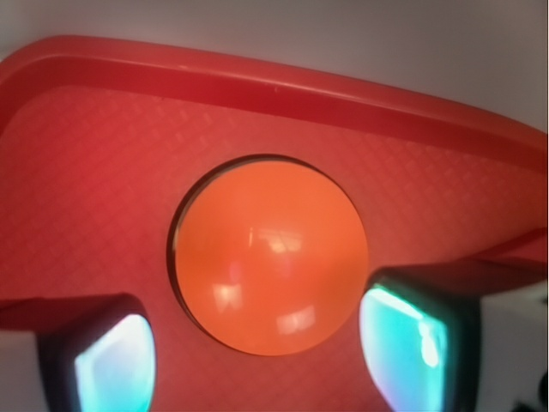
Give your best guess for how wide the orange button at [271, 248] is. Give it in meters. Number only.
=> 0.071
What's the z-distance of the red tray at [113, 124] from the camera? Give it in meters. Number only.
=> 0.129
